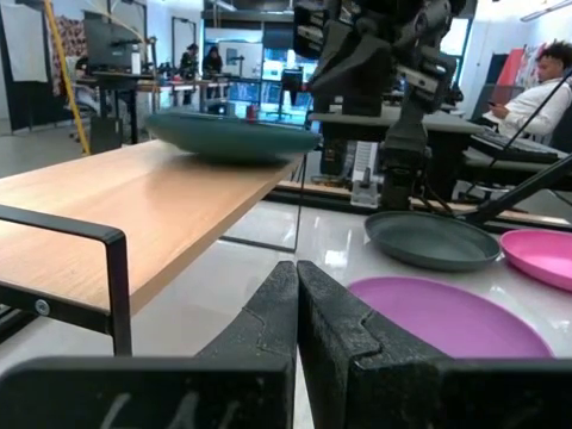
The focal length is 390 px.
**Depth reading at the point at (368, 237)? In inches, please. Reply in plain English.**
Seen from the camera, the point at (368, 237) lies at a depth of 24.8 inches.

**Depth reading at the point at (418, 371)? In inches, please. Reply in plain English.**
Seen from the camera, the point at (418, 371) lies at a depth of 1.6 inches.

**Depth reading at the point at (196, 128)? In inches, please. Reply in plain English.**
Seen from the camera, the point at (196, 128) lies at a depth of 12.7 inches.

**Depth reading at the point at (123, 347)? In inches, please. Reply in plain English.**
Seen from the camera, the point at (123, 347) lies at a depth of 6.3 inches.

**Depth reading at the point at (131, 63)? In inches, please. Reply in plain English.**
Seen from the camera, the point at (131, 63) lies at a depth of 145.6 inches.

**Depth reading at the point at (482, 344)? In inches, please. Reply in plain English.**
Seen from the camera, the point at (482, 344) lies at a depth of 14.8 inches.

